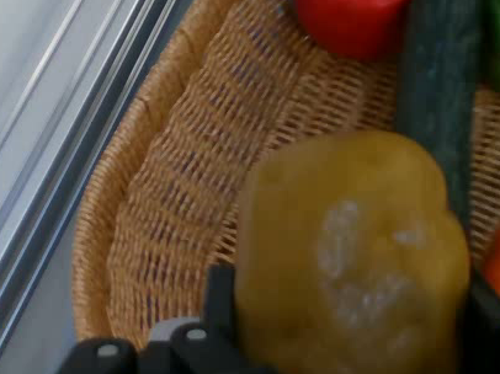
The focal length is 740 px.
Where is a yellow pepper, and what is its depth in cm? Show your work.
Position in the image: (351, 278)
Edge pixels: (238, 270), (468, 275)
Size in pixels = √((468 − 238)² + (275 − 270)²) = 230 px
Actual size ≈ 4.9 cm
Depth = focal length × actual size ÷ size in pixels = 740 × 4.9 ÷ 230 = 15.8 cm
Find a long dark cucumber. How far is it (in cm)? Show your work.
Position in the image: (443, 41)
Edge pixels: (404, 48), (481, 54)
Size in pixels = √((481 − 404)² + (54 − 48)²) = 77 px
Actual size ≈ 3.4 cm
Depth = focal length × actual size ÷ size in pixels = 740 × 3.4 ÷ 77 = 32.7 cm
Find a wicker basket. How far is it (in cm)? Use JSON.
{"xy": [239, 85], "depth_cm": 41.5}
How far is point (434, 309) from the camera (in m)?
0.151
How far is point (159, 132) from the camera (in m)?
0.383
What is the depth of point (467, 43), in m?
0.334
